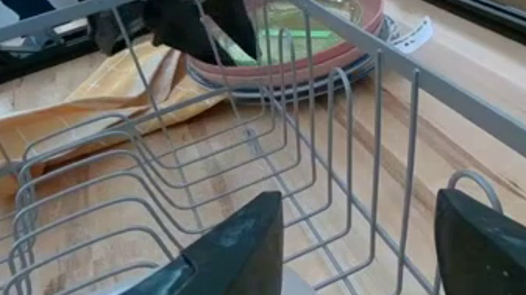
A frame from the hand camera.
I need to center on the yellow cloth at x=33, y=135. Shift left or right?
Left.
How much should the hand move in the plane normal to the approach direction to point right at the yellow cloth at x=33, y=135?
25.1 centimetres to the left, 9.8 centimetres down.
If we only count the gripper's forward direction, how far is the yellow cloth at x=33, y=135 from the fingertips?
Around 31.1 centimetres.
